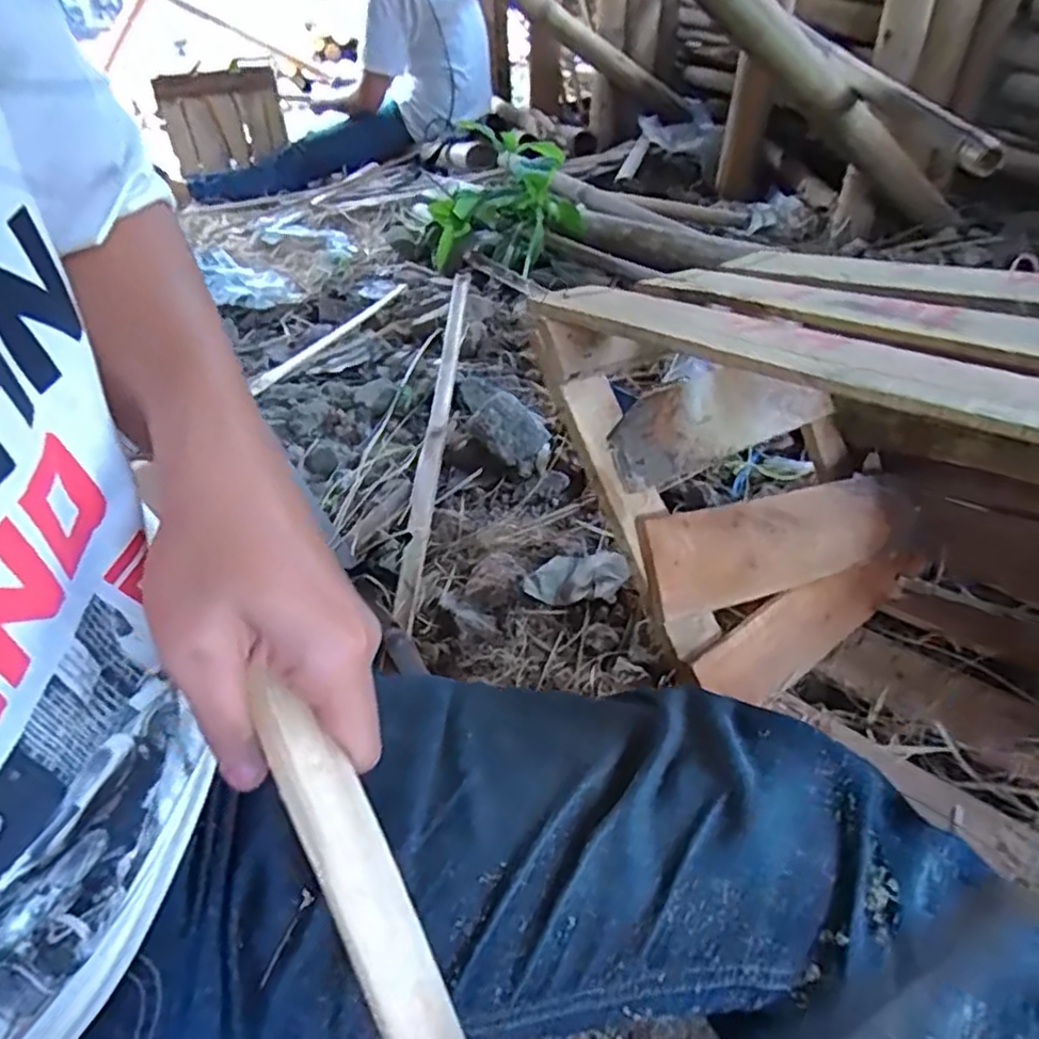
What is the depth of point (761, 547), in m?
0.586
